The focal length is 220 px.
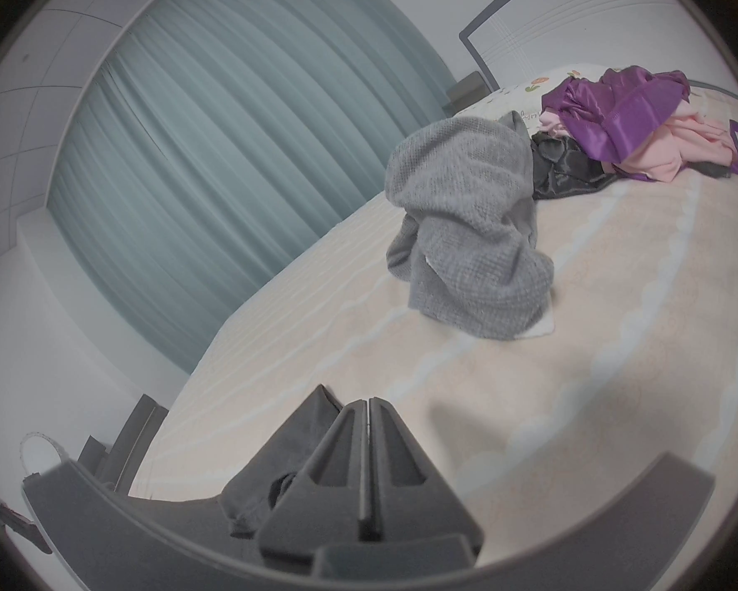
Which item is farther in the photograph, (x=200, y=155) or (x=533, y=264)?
(x=200, y=155)

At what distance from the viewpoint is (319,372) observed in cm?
21.8

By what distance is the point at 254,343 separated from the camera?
1.436 ft

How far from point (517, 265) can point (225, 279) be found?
1.69 meters

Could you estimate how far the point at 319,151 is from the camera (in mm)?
1062

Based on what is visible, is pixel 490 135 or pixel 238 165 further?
pixel 238 165

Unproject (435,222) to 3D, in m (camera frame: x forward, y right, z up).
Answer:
(0.148, 0.049, 0.052)

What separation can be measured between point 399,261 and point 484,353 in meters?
0.16

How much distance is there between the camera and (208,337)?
1606mm

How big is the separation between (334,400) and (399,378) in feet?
0.20

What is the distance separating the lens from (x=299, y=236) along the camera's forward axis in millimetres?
1290

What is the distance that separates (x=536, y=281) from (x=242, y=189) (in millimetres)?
1464

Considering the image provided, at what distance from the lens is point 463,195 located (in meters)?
0.13

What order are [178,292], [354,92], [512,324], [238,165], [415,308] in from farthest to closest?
[178,292] → [238,165] → [354,92] → [415,308] → [512,324]

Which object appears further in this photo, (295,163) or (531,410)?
(295,163)

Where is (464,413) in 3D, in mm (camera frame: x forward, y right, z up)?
(107, 54, -66)

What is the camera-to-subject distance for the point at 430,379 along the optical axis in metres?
0.14

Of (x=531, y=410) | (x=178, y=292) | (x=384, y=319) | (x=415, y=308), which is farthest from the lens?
(x=178, y=292)

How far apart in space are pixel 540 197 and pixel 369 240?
1.055ft

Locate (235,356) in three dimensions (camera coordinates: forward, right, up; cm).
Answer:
(47.8, -33.8, -15.4)

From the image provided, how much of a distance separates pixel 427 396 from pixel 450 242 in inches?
3.96

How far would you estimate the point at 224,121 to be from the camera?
0.88 meters

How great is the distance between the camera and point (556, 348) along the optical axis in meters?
0.10
